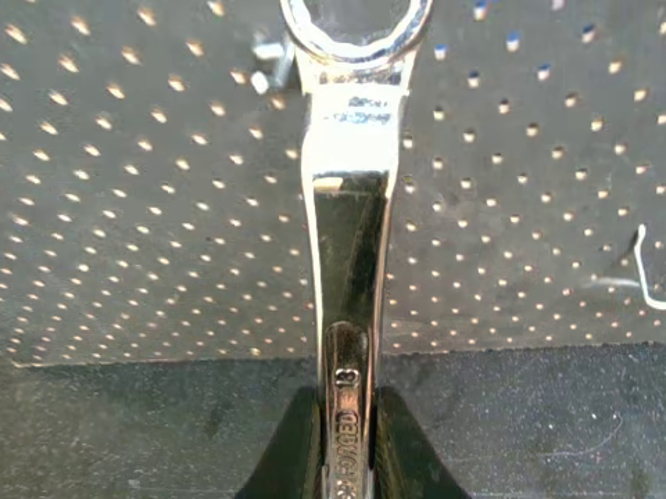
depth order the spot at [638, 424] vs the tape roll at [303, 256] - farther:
not found
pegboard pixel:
[110, 208]
